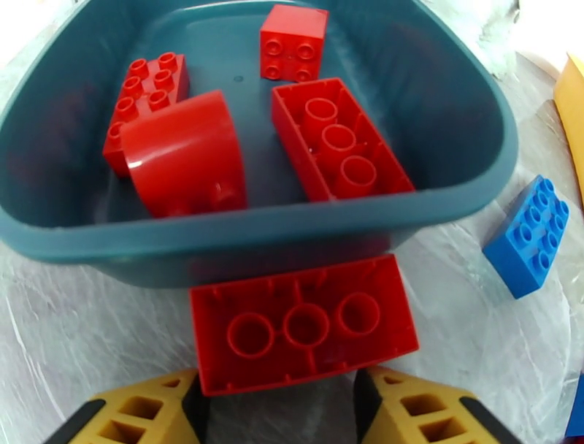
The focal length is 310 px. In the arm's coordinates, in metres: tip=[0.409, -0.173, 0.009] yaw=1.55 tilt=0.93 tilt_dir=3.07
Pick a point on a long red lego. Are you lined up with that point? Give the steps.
Long red lego: pixel (304, 324)
Spot straight below the gripper: (291, 379)
Gap right in the image ≈ 0.002 m
Gap up in the image ≈ 0.016 m
Image right, in the arm's axes = (cos(yaw), sin(yaw)) = (cos(1.55), sin(1.55)) = (0.021, 1.000)
Image up, in the arm's axes = (-sin(yaw), cos(yaw)) = (-1.000, 0.021)
Move = gap right · image right + gap up · image up = 0.002 · (0.021, 1.000) + 0.016 · (-1.000, 0.021) = (-0.016, 0.002) m
New position = tip + move = (0.409, -0.173) + (-0.016, 0.002) = (0.393, -0.171) m
Length of the move = √((-0.016)² + 0.002²) = 0.016 m
Lined up (within 0.02 m)? 0.016 < 0.02, so yes
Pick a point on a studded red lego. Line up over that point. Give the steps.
Studded red lego: pixel (147, 80)
Spot straight below the gripper: (291, 379)
Gap right in the image ≈ -0.070 m
Gap up in the image ≈ 0.125 m
Image right, in the arm's axes = (cos(yaw), sin(yaw)) = (cos(1.55), sin(1.55)) = (0.021, 1.000)
Image up, in the arm's axes = (-sin(yaw), cos(yaw)) = (-1.000, 0.021)
Move = gap right · image right + gap up · image up = -0.070 · (0.021, 1.000) + 0.125 · (-1.000, 0.021) = (-0.126, -0.067) m
New position = tip + move = (0.409, -0.173) + (-0.126, -0.067) = (0.283, -0.240) m
Length of the move = √((-0.126)² + (-0.067)²) = 0.143 m
Lined up before the move (within 0.02 m)? 0.143 ≥ 0.02, so no
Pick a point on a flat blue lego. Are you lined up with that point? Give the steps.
Flat blue lego: pixel (527, 237)
Spot straight below the gripper: (291, 379)
Gap right in the image ≈ 0.104 m
Gap up in the image ≈ 0.044 m
Image right, in the arm's axes = (cos(yaw), sin(yaw)) = (cos(1.55), sin(1.55)) = (0.021, 1.000)
Image up, in the arm's axes = (-sin(yaw), cos(yaw)) = (-1.000, 0.021)
Move = gap right · image right + gap up · image up = 0.104 · (0.021, 1.000) + 0.044 · (-1.000, 0.021) = (-0.042, 0.105) m
New position = tip + move = (0.409, -0.173) + (-0.042, 0.105) = (0.367, -0.068) m
Length of the move = √((-0.042)² + 0.105²) = 0.113 m
Lined up (within 0.02 m)? 0.113 ≥ 0.02, so no
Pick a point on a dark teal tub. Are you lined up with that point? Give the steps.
Dark teal tub: pixel (95, 245)
Spot straight below the gripper: (291, 379)
Gap right in the image ≈ -0.038 m
Gap up in the image ≈ 0.021 m
Image right, in the arm's axes = (cos(yaw), sin(yaw)) = (cos(1.55), sin(1.55)) = (0.021, 1.000)
Image up, in the arm's axes = (-sin(yaw), cos(yaw)) = (-1.000, 0.021)
Move = gap right · image right + gap up · image up = -0.038 · (0.021, 1.000) + 0.021 · (-1.000, 0.021) = (-0.022, -0.038) m
New position = tip + move = (0.409, -0.173) + (-0.022, -0.038) = (0.387, -0.211) m
Length of the move = √((-0.022)² + (-0.038)²) = 0.044 m
Lined up (within 0.02 m)? 0.044 ≥ 0.02, so no
